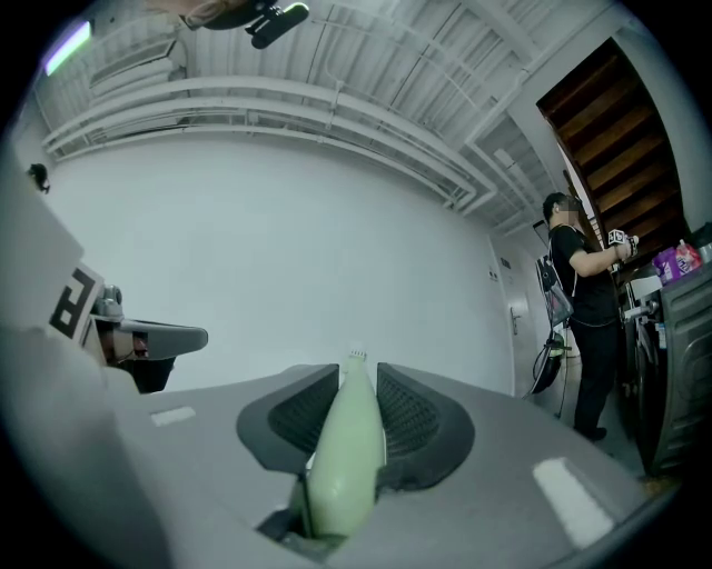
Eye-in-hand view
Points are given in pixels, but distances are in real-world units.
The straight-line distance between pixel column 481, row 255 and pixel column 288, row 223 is 189.4 cm.
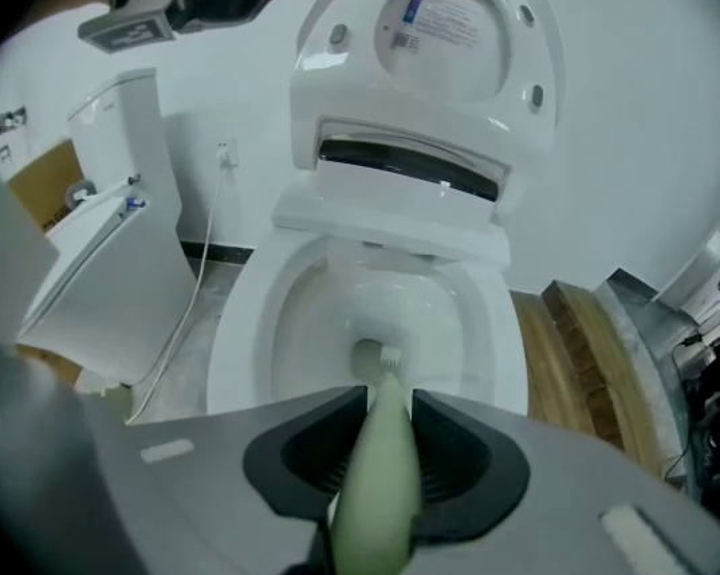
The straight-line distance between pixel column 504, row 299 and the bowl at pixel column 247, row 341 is 34.4 cm.
